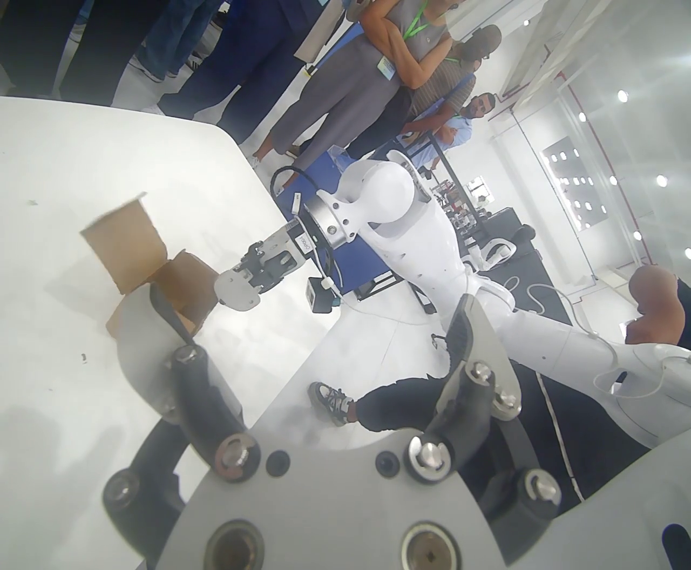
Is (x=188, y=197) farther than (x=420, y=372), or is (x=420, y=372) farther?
(x=420, y=372)

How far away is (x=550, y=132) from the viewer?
5.119m

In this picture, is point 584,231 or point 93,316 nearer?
point 93,316

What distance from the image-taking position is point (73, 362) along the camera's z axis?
0.267m

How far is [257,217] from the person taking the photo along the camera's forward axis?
2.033 feet

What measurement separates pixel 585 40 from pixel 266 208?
7.038 metres

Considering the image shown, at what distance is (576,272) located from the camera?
17.081 ft

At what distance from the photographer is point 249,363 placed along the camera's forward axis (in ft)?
1.434

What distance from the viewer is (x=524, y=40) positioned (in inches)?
176.47

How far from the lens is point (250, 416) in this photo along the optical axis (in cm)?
39.8

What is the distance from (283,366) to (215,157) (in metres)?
0.499

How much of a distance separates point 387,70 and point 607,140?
6035mm

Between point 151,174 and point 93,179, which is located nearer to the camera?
point 93,179

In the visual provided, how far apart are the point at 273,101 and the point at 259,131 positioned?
2.414ft

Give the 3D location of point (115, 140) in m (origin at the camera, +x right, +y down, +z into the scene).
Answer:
(-0.377, -0.246, 0.416)

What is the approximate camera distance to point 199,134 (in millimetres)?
585

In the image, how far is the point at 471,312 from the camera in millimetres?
109

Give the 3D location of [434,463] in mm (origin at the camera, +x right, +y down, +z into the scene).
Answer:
(22, 40, 56)

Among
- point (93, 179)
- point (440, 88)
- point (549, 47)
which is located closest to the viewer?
point (93, 179)

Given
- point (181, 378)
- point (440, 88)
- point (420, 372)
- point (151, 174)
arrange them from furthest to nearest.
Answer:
point (420, 372) > point (440, 88) > point (151, 174) > point (181, 378)

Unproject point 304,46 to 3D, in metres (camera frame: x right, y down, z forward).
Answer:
(-0.142, -1.089, 1.129)

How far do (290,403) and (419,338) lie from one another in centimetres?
197.6

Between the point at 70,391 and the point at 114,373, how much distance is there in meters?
0.044
